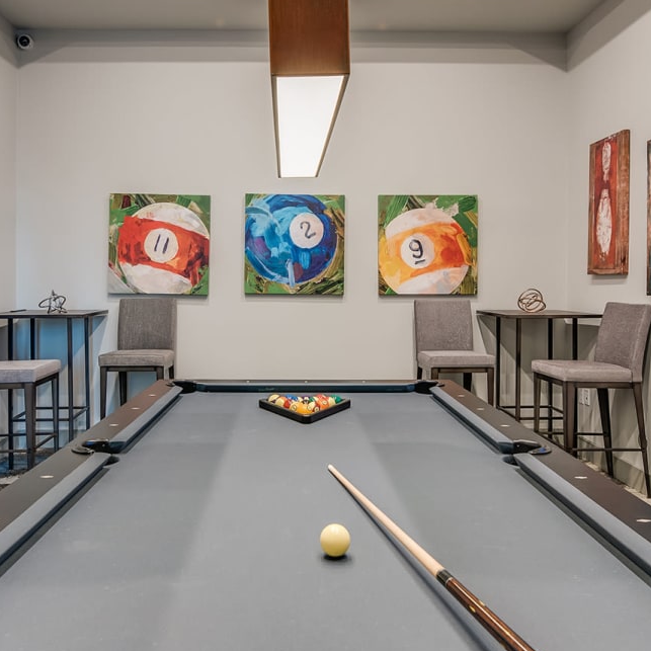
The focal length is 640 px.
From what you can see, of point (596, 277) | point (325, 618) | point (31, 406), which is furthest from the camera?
point (596, 277)

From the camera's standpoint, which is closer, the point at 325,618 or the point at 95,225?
the point at 325,618

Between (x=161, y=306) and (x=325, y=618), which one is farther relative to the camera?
(x=161, y=306)

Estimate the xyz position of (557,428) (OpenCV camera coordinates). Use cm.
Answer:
(164, 73, 453)

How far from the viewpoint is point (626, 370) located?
137 inches

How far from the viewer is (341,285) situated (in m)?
4.57

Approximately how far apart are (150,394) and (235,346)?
81.6 inches

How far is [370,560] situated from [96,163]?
13.5ft

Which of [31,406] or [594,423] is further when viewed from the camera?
[594,423]

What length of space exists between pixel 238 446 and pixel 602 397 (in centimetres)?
271

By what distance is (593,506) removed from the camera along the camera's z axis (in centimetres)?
129

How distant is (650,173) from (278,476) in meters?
2.96

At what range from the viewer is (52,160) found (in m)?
4.51

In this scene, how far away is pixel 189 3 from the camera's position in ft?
13.0

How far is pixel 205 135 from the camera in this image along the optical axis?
4.53 meters

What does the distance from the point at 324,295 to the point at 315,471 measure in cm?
300

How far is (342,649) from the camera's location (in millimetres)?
841

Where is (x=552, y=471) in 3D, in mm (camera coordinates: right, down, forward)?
(542, 347, 1539)

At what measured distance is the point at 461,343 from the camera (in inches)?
174

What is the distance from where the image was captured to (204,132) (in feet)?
14.9

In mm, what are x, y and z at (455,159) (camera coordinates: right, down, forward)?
(944, -1213, 4610)

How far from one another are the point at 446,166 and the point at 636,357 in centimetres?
193

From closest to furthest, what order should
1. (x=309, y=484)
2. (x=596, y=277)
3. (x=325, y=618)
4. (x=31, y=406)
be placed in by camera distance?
1. (x=325, y=618)
2. (x=309, y=484)
3. (x=31, y=406)
4. (x=596, y=277)
